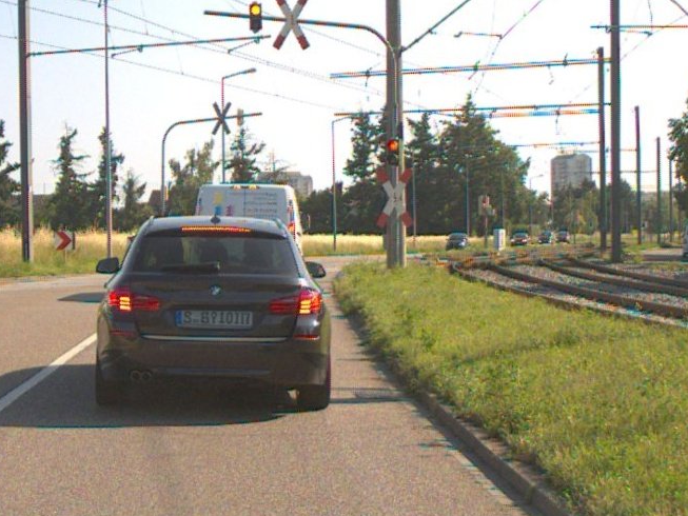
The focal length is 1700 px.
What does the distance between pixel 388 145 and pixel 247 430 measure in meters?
25.4

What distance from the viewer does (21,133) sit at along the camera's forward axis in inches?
1829

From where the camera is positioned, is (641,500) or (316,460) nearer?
(641,500)

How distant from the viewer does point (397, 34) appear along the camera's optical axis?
40.9m

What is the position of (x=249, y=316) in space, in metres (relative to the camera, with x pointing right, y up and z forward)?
(-0.71, -0.42, 12.66)

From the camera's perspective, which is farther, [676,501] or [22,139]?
[22,139]

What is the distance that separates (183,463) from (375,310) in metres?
12.7

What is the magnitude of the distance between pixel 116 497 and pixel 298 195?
75.5 ft

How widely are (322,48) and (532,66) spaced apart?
31.7m

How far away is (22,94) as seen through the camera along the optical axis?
46.4 m

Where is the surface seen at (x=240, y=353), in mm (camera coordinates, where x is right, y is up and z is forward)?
(-756, -667, 12454)

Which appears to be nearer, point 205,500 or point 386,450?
point 205,500

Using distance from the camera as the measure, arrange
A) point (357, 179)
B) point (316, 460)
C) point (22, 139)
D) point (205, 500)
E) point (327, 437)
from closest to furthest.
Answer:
point (205, 500) → point (316, 460) → point (327, 437) → point (357, 179) → point (22, 139)

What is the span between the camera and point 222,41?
44266 millimetres

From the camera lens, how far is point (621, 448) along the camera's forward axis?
9174mm

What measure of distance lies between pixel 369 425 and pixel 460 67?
56.8 m

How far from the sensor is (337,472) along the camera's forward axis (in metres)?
10.2

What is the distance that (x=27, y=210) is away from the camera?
46.5m

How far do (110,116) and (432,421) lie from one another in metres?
45.2

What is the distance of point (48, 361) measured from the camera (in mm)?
17187

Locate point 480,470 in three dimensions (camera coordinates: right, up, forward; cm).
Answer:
(82, -122, 1046)

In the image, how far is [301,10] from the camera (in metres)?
36.9

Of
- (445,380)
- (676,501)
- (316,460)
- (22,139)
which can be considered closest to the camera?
(676,501)
